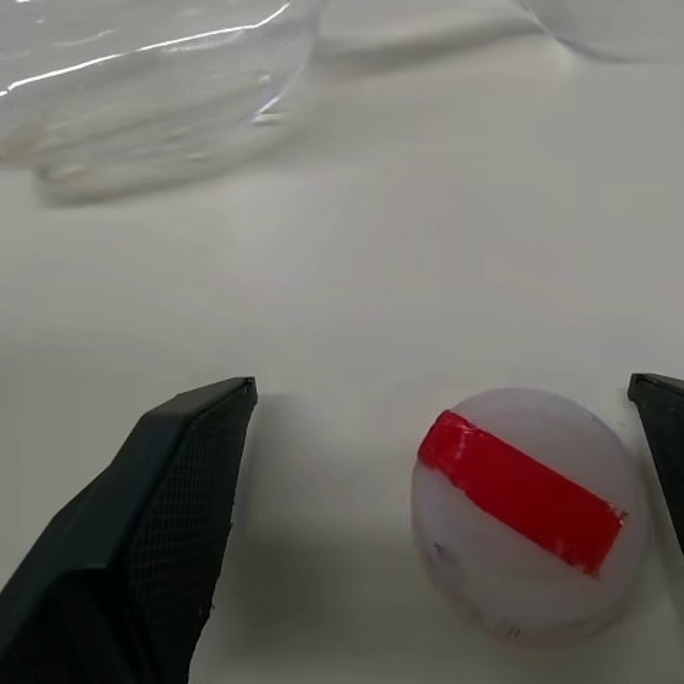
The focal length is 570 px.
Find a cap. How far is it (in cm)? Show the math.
Position in the image: (530, 515)
Endpoints: (530, 389), (530, 641)
Apparent size = 641 − 389 = 252 px
Real size ≈ 3.7 cm
Depth = focal length × real size / apparent size = 570 × 3.7 / 252 = 8.4 cm
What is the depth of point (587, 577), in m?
0.080
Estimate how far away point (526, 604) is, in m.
0.080
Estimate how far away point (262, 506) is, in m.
0.096
